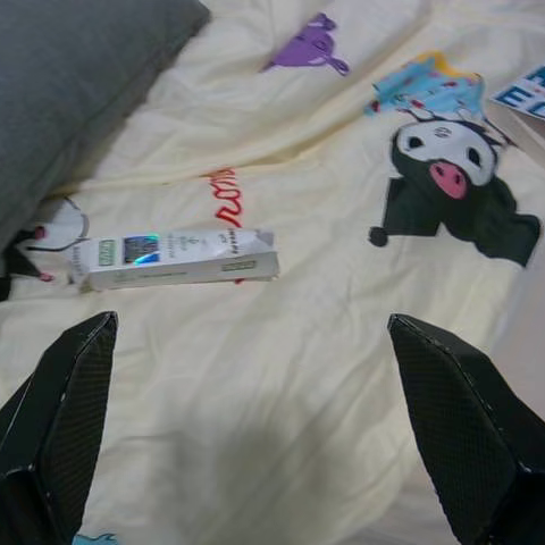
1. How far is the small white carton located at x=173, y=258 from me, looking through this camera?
approximately 31.2 centimetres
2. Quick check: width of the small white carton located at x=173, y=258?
approximately 3.7 centimetres
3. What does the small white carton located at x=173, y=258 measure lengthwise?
approximately 14.3 centimetres
